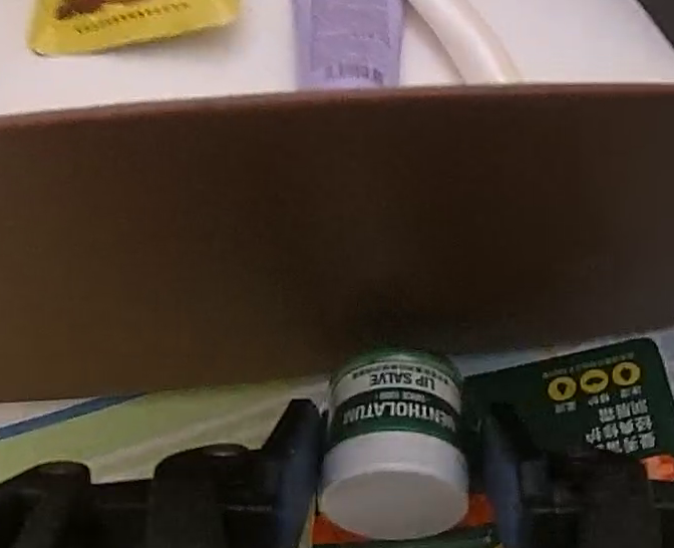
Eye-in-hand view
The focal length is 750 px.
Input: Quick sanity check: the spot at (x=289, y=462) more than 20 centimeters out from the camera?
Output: No.
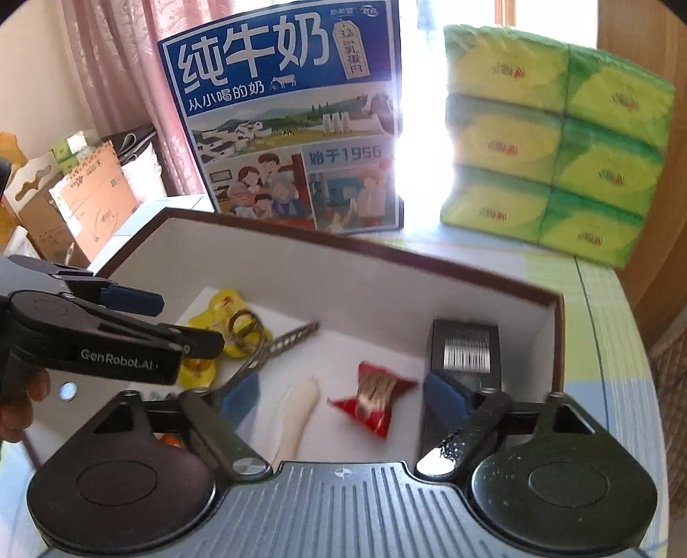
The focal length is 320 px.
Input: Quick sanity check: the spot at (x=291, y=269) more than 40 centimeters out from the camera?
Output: No.
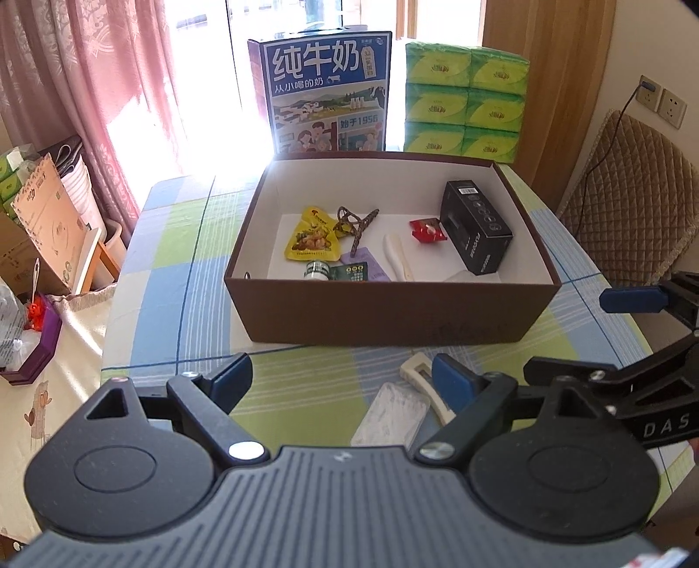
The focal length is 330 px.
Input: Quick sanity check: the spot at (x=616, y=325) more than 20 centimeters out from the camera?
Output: Yes.
